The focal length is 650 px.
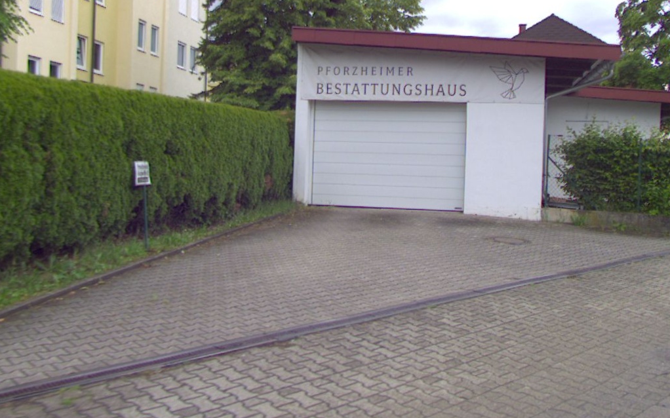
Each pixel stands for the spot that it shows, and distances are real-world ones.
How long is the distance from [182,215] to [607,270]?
632cm

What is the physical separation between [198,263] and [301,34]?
831 centimetres

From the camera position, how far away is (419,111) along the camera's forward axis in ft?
50.4

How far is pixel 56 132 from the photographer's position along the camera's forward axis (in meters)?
6.47

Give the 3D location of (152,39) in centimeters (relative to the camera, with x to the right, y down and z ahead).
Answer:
(-865, -769, 2998)

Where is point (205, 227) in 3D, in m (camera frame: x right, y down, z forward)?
(-2.12, 0.29, 10.52)

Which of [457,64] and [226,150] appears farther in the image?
[457,64]

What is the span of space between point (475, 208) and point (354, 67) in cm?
423

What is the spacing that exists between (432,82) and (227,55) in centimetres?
1175

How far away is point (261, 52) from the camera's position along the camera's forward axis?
987 inches

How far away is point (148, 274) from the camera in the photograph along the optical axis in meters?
7.12

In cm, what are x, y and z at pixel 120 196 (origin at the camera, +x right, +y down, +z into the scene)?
(-267, -15, 796)

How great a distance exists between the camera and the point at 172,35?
32.2m

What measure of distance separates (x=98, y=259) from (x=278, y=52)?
17.1 meters

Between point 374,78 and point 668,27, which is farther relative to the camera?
point 668,27

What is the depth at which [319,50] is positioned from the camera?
1542 cm

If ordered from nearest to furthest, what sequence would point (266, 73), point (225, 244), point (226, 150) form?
point (225, 244), point (226, 150), point (266, 73)

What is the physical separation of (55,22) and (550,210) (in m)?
18.1

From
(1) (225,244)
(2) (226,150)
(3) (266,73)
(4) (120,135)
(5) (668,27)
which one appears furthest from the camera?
(5) (668,27)

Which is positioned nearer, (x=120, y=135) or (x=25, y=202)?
(x=25, y=202)

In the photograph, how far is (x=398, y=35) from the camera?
14.5 m

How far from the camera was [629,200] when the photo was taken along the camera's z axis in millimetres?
14526

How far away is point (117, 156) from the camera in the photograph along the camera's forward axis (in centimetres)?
777
